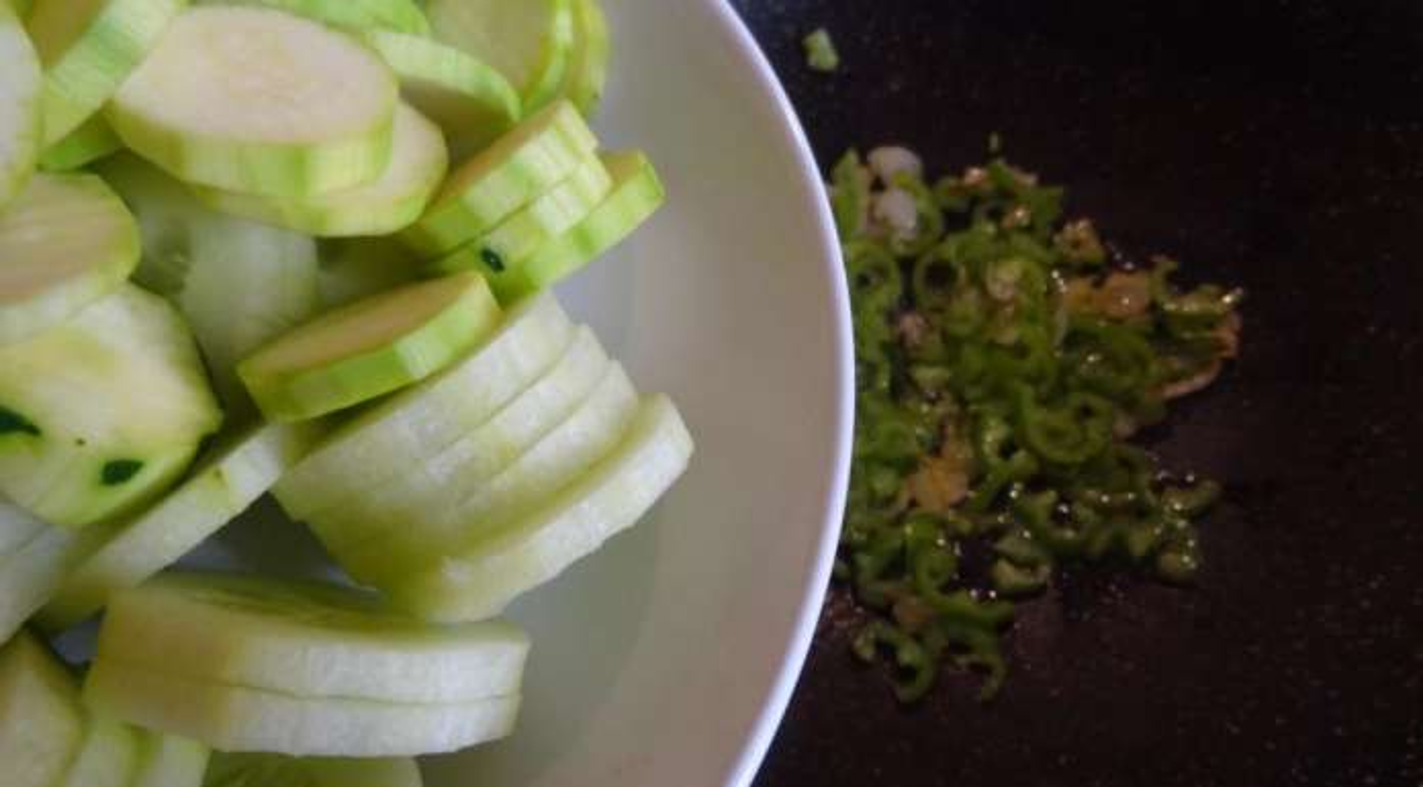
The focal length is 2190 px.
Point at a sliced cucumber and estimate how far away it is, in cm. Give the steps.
Position in the image: (293, 716)
Opposite edges: (84, 696), (506, 732)
Apparent size = sqrt((506 - 84)^2 + (732 - 696)^2) = 424 px
True size ≈ 5.3 cm
Distance = focal length * true size / apparent size = 2190 * 5.3 / 424 = 27.4 cm
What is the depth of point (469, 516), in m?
0.286
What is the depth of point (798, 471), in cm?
31.1
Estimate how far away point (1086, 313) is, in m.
0.405
